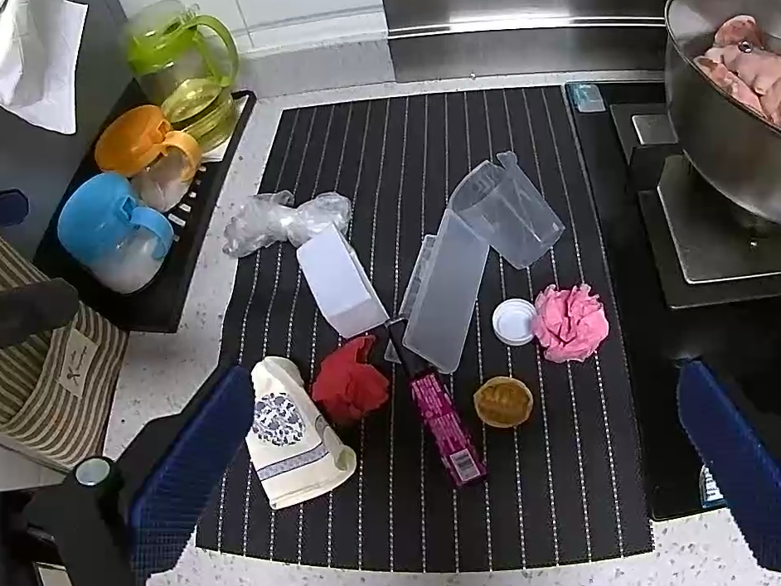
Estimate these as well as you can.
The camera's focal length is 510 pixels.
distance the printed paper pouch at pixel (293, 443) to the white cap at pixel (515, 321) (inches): 6.9
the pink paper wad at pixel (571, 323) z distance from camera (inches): 12.9
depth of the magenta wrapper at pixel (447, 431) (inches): 11.5
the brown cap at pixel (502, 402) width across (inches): 1.6
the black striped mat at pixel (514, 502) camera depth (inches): 11.2
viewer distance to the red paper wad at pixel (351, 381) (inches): 11.9
